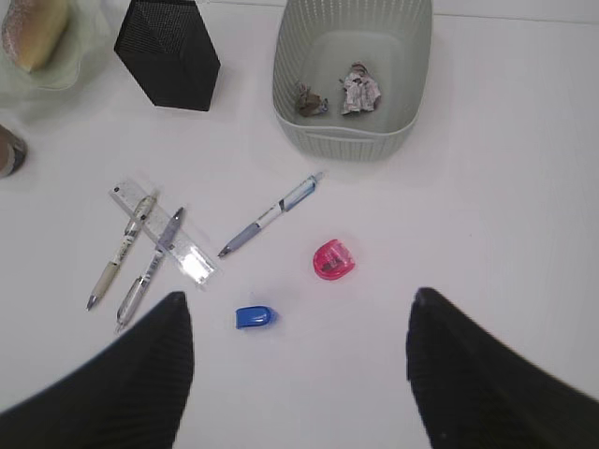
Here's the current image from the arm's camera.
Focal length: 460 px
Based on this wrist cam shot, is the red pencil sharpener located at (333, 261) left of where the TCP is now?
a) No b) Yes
a) No
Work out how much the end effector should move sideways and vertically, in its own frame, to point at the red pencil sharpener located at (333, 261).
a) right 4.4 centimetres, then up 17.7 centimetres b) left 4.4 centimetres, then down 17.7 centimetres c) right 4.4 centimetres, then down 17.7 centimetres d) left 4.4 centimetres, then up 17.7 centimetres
c) right 4.4 centimetres, then down 17.7 centimetres
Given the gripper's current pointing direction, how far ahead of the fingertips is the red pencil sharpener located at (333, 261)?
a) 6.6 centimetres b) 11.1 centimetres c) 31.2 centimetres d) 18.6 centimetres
c) 31.2 centimetres
